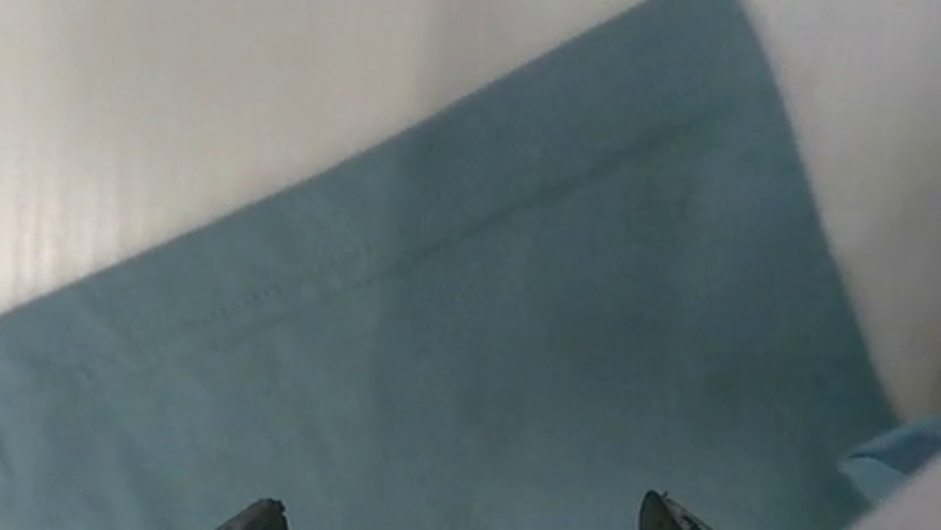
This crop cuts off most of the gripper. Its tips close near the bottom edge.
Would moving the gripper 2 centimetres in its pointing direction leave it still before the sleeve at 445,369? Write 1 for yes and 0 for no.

1

